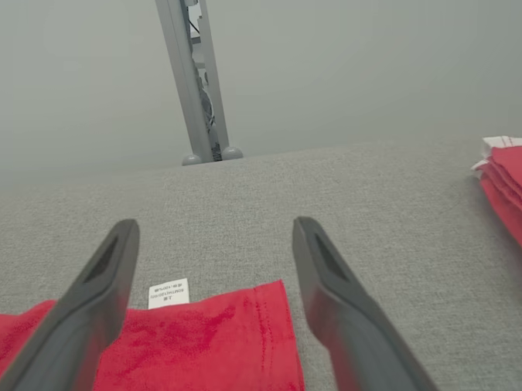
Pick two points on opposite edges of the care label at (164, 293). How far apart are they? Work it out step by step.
Actual size ≈ 2.6 cm
Endpoints: (148, 296), (188, 290)
Apparent size = √((188 - 148)² + (296 - 290)²) = 40 px
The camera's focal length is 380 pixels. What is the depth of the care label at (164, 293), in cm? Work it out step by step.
Distance = focal length · actual size / apparent size = 380 · 2.6 / 40 = 24.7 cm
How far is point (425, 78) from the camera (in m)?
0.61
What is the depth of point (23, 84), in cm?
65.3
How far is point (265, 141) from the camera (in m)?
0.69
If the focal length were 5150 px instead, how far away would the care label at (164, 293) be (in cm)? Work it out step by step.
Distance = focal length · actual size / apparent size = 5150 · 2.6 / 40 = 334.8 cm
